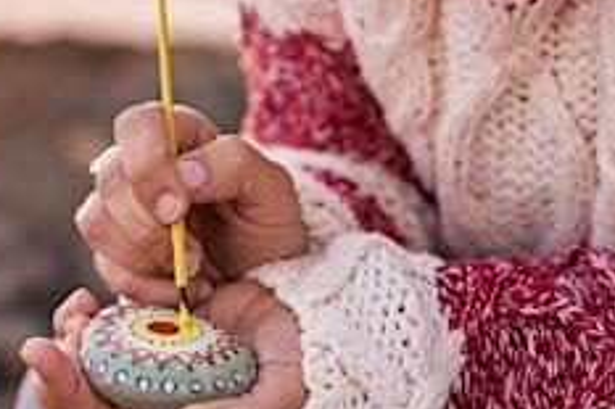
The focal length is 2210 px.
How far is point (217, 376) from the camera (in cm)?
96.0
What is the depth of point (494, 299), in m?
1.017
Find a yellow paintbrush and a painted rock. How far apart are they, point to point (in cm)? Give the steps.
Yellow paintbrush: pixel (172, 138), depth: about 101.4 cm
Painted rock: pixel (162, 360), depth: about 96.2 cm
Difference in the image plane: about 9.9 cm
Depth difference = 101.4 - 96.2 = 5.2 cm
Distance = sqrt(difference in the image plane^2 + depth difference^2) = sqrt(9.9^2 + 5.2^2) = 11.2 cm
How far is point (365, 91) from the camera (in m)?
1.178
